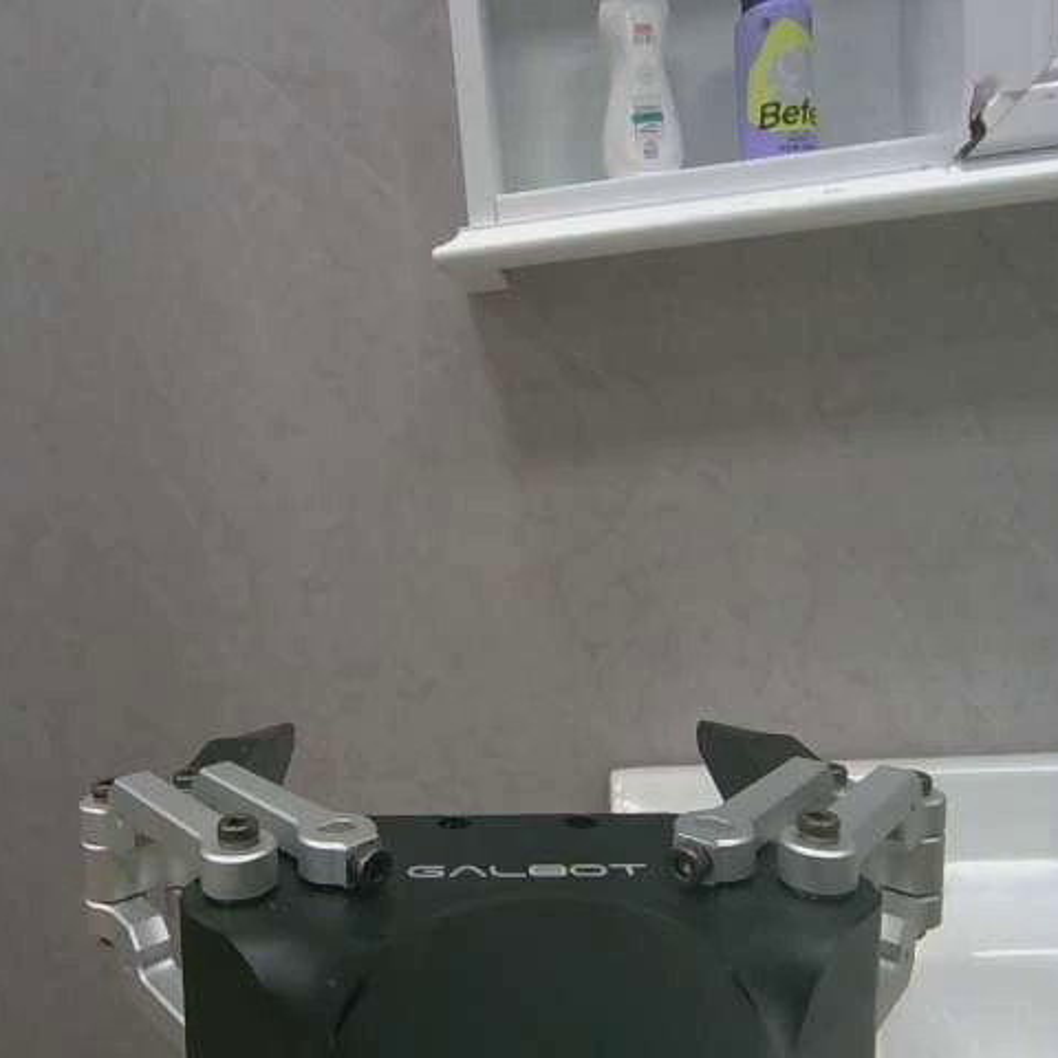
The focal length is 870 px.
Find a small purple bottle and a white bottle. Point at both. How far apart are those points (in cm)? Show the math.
Small purple bottle: at (781, 122), depth ≈ 50.1 cm
White bottle: at (642, 120), depth ≈ 51.4 cm
Gap in the image plane ≈ 7.9 cm
Depth gap = 51.4 - 50.1 = 1.3 cm
Distance = √(gap in the image plane² + depth gap²) = √(7.9² + 1.3²) = 8.0 cm
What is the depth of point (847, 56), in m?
0.557
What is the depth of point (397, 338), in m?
0.633
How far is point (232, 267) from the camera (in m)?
0.645
